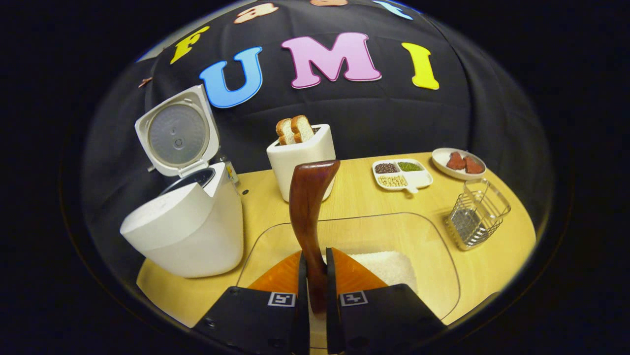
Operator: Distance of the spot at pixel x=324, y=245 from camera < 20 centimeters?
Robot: No
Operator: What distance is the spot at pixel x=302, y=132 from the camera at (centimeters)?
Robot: 32.9 centimeters.
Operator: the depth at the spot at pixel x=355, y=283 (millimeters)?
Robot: Estimated at 76 millimeters.
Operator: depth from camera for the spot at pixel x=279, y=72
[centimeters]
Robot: It's about 47.6 centimeters away.
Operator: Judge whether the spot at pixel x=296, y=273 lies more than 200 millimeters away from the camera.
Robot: No
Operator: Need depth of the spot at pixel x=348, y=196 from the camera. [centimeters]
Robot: 37.4 centimeters.
